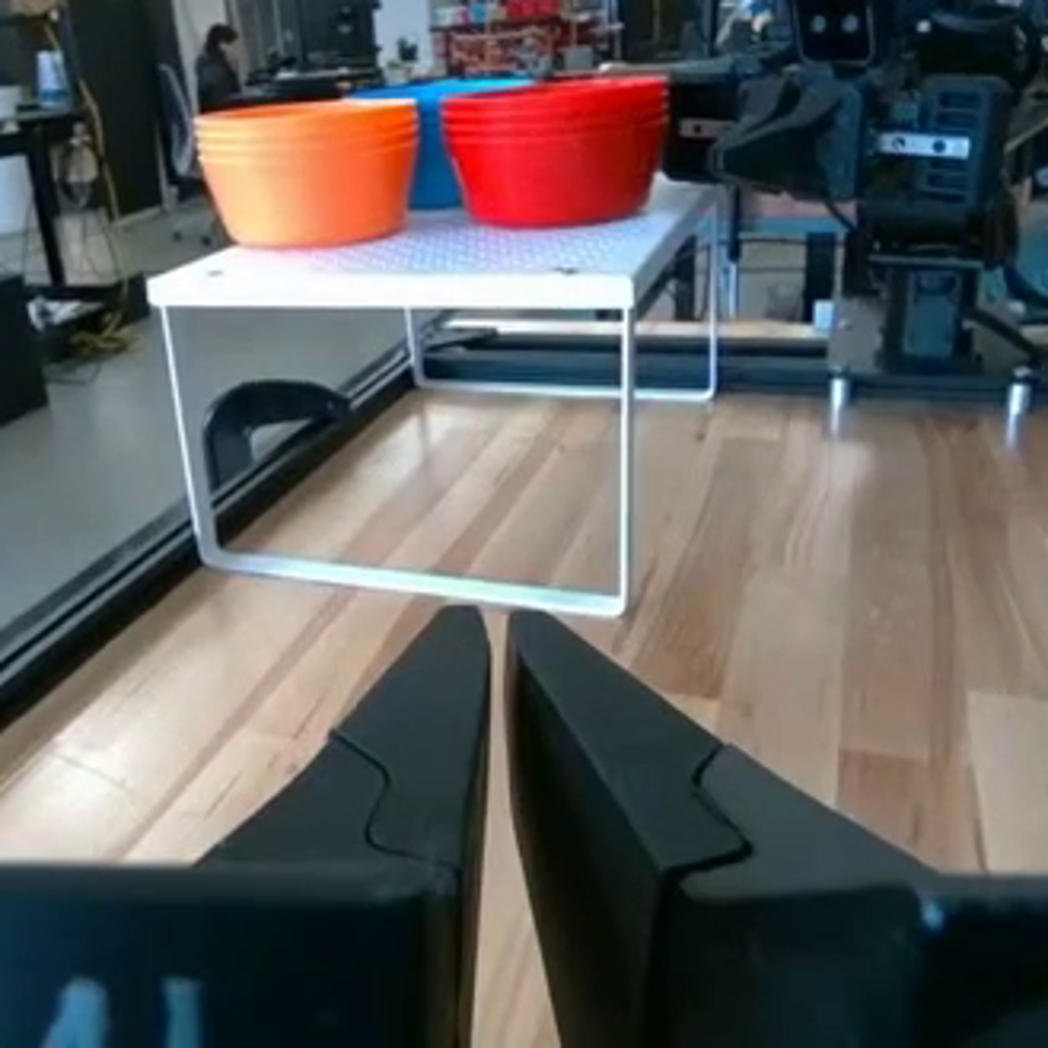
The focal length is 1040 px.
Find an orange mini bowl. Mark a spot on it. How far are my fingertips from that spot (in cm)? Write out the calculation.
Where the fingertips would meet: pixel (510, 668), depth ≈ 11.0 cm
Orange mini bowl: pixel (313, 199), depth ≈ 50.7 cm
Forward = object depth − fingertip depth = 50.7 − 11.0 = 39.7 cm
Right of the fingertips ≈ -6.0 cm
Down from the fingertips ≈ -16.1 cm
Total distance = √(forward² + right² + down²) = √(39.7² + (-6.0)² + (-16.1)²) = 43.3 cm
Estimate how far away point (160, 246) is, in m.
4.12
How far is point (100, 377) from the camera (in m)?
3.57
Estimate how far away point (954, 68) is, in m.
0.52
